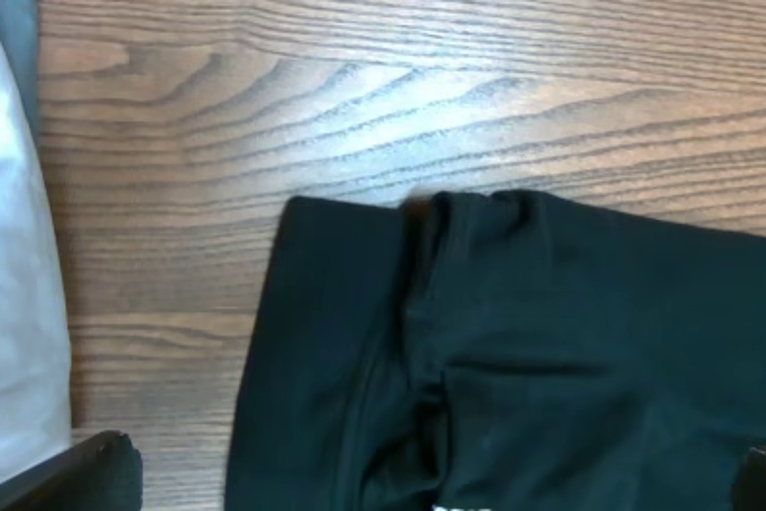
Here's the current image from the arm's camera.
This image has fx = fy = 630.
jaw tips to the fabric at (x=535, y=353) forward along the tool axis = 20.6 cm
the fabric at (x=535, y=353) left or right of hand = right
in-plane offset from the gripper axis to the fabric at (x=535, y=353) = 5.1 cm right / 12.7 cm down
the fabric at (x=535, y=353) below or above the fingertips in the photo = above
